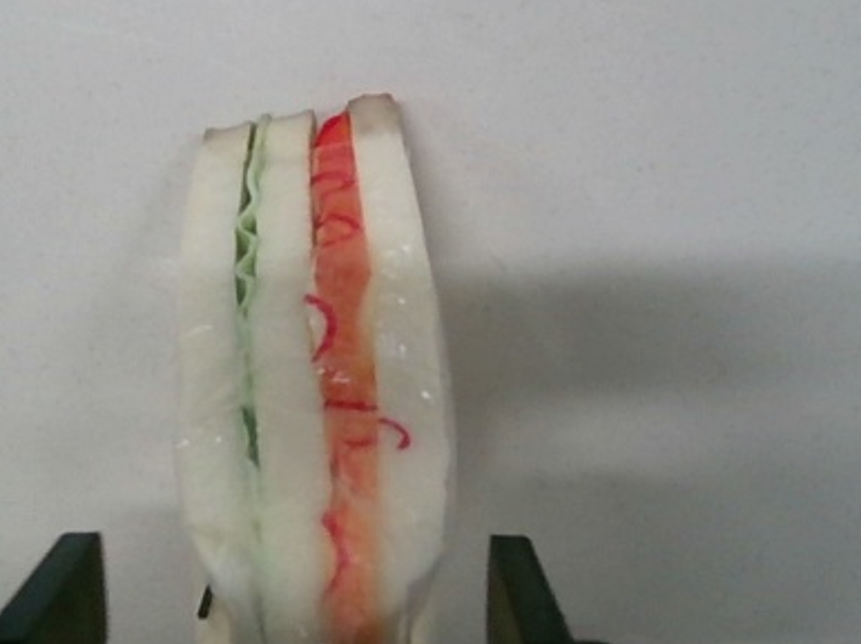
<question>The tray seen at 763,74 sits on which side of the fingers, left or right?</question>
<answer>Right</answer>
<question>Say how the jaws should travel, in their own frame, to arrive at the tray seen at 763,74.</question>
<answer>Right: 4.2 in, up: 3.7 in, forward: 2.2 in</answer>
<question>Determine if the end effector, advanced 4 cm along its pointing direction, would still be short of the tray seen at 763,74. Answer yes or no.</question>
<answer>Yes</answer>
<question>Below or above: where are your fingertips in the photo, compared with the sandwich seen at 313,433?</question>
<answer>Below</answer>
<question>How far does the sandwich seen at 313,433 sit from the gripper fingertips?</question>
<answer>Approx. 1.4 in</answer>
